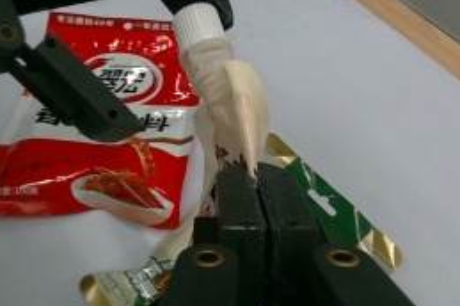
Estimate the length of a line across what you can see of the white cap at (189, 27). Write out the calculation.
True size ≈ 1.6 cm
Endpoints: (174, 32), (218, 18)
Apparent size = √((218 - 174)² + (32 - 18)²) = 46 px
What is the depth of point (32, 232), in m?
0.269
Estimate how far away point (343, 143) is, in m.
0.338
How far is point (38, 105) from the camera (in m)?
0.334
